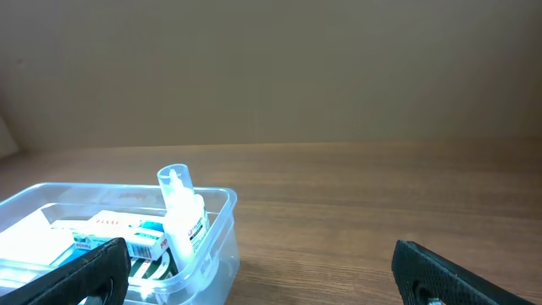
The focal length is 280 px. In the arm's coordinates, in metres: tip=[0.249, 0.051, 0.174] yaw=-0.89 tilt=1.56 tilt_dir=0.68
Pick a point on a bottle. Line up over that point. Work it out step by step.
Bottle: at (179, 212)
Spot straight below the gripper: below the image
Offset right in the image: about -0.100 m
Offset up in the image: about 0.148 m
Image right, in the arm's axes = (cos(yaw), sin(yaw)) = (cos(-0.89), sin(-0.89)) = (0.629, -0.777)
Image up, in the arm's axes = (-sin(yaw), cos(yaw)) = (0.777, 0.629)
Move = offset right * image right + offset up * image up = -0.100 * (0.629, -0.777) + 0.148 * (0.777, 0.629) = (0.052, 0.171) m
Target = tip + move = (0.249, 0.051) + (0.052, 0.171) = (0.301, 0.222) m
Length of the move = sqrt(0.052^2 + 0.171^2) = 0.179 m
Already lined up (within 0.02 m)? 0.179 >= 0.02, so no
